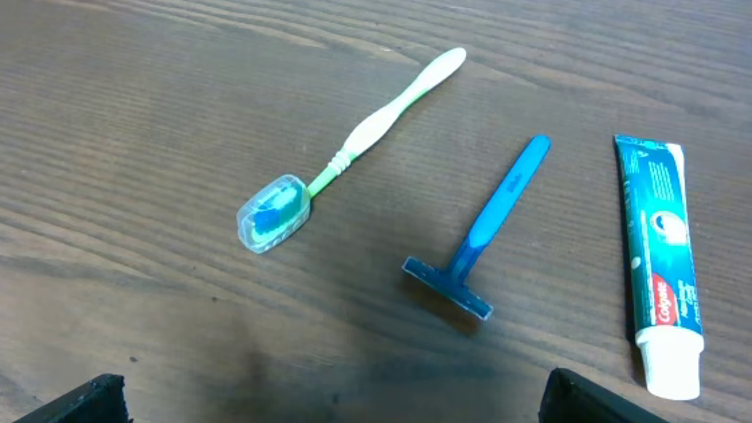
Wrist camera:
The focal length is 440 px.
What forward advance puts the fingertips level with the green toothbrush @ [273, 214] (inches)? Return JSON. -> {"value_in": 4.4}
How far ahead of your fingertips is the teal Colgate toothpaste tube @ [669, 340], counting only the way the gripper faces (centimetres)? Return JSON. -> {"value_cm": 6.5}
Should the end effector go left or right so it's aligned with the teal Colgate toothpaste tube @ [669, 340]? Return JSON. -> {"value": "right"}
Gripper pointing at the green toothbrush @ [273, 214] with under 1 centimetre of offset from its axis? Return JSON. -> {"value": false}
